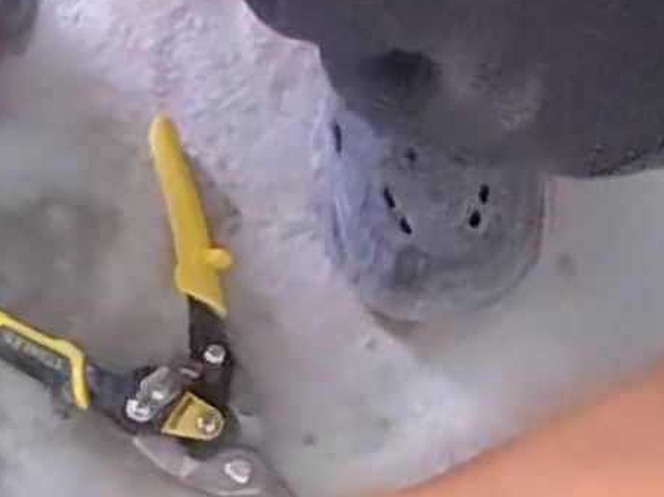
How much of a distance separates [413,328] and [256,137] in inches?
5.45

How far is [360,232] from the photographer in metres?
0.496

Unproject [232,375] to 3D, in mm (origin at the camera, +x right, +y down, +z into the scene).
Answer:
(-47, 60, 479)

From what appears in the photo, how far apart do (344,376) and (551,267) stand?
0.125 m

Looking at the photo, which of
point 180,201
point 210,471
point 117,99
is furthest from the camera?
point 117,99

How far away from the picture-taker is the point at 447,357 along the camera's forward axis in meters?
0.505

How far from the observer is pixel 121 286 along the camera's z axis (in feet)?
1.678

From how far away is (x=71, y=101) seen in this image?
554 millimetres

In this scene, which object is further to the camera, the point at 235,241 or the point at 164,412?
the point at 235,241

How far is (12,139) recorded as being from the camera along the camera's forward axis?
53.9 cm

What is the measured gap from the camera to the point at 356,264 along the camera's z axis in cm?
50.3

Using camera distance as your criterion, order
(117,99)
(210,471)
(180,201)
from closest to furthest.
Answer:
(210,471) < (180,201) < (117,99)

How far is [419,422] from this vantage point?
1.608 ft

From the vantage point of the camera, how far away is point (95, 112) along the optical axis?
552 millimetres

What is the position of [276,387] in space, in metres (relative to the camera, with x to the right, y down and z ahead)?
(-0.027, 0.068, 0.490)

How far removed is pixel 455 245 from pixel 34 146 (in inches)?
9.14

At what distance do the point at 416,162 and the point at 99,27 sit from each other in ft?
0.709

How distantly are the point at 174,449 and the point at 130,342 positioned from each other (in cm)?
7.0

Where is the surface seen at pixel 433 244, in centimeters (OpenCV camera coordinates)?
(4.8, -0.2, 48.6)

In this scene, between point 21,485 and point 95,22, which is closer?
point 21,485

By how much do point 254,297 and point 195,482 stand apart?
10.3 centimetres

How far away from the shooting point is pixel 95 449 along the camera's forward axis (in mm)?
474
